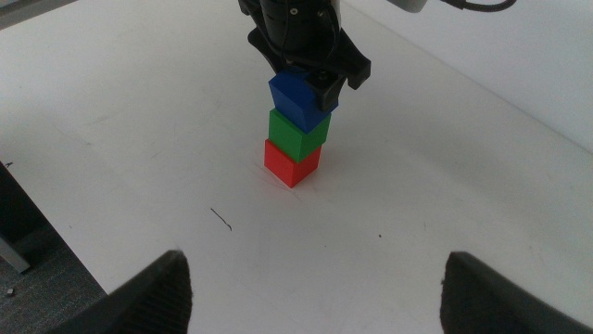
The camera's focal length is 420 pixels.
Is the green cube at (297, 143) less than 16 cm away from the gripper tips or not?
no
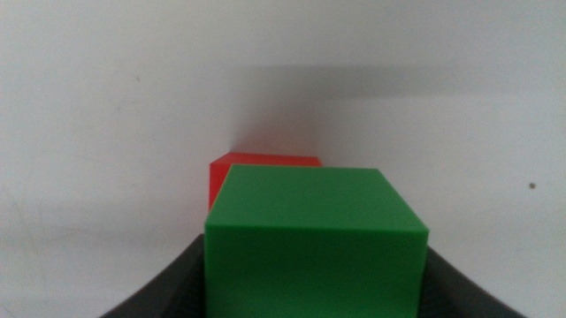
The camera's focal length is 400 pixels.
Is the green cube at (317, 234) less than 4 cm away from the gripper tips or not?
yes
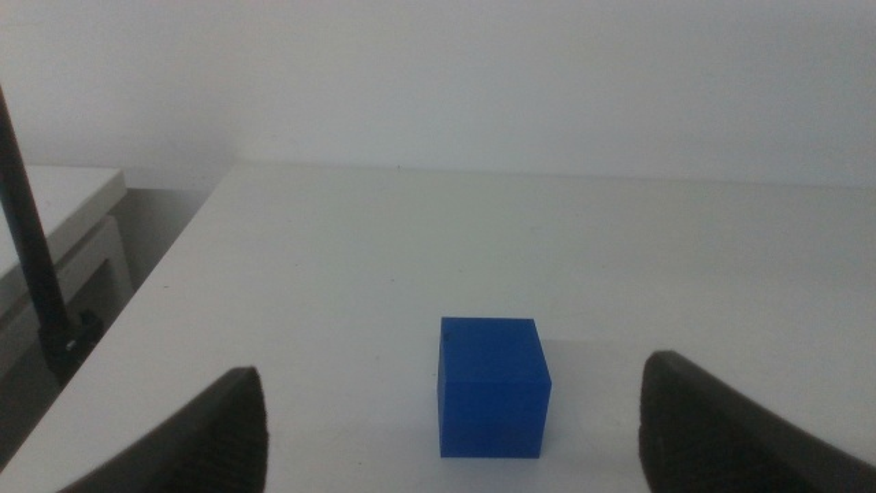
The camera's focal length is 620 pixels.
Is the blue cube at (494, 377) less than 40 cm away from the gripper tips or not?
yes
